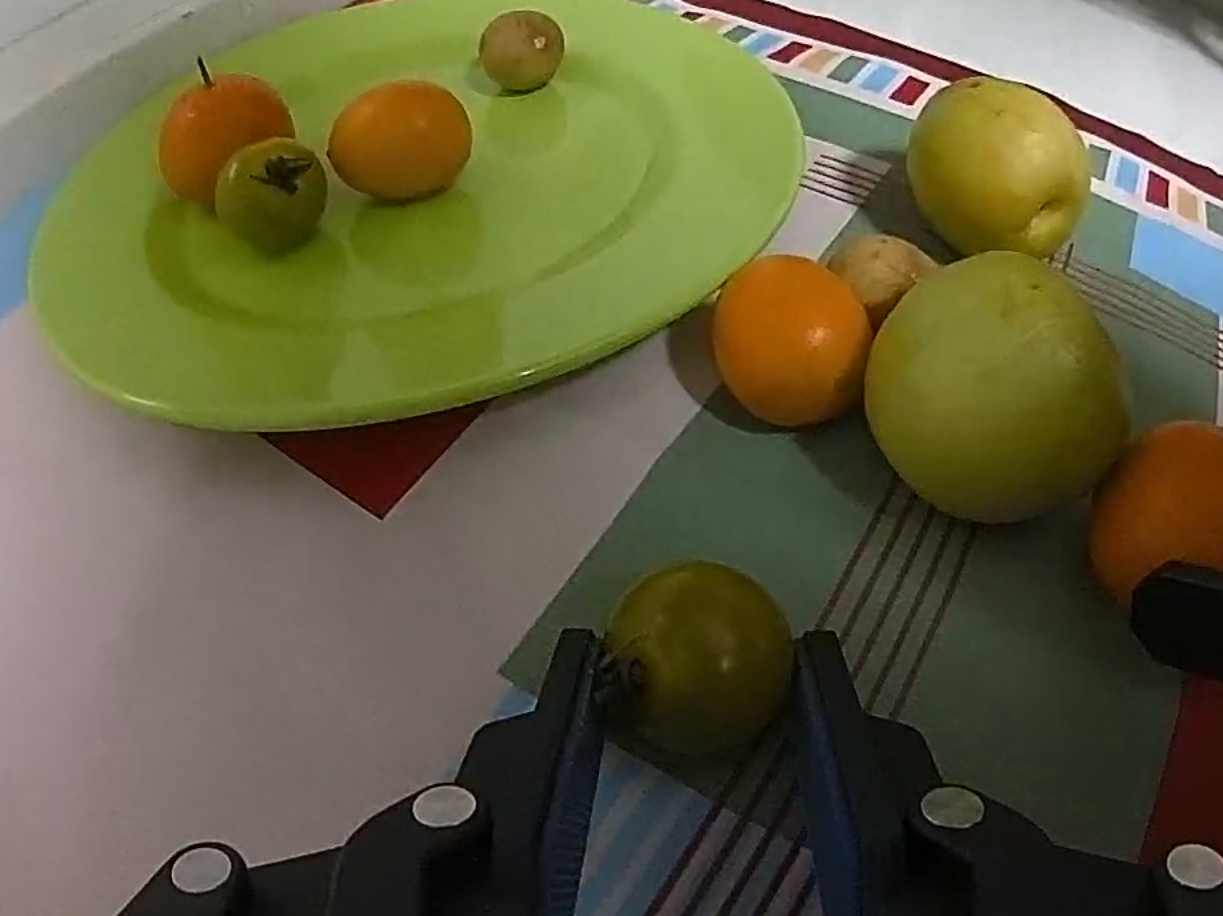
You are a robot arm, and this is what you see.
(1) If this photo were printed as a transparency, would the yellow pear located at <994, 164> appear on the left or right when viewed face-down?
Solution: left
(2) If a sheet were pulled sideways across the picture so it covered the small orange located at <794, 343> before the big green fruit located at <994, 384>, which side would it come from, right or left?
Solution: left
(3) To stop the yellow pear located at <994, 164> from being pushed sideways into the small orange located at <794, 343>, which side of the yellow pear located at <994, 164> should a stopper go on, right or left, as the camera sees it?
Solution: left
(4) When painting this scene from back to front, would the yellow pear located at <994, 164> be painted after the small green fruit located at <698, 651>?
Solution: no
